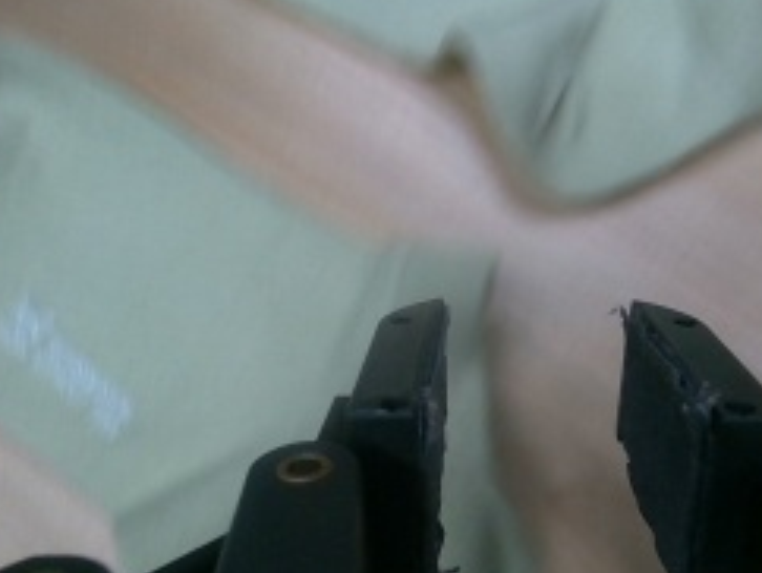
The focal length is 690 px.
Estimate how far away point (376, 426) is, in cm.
7.5
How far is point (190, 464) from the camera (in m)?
0.141
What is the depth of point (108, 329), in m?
0.155
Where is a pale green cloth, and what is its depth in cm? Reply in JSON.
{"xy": [133, 306], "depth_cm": 15.6}
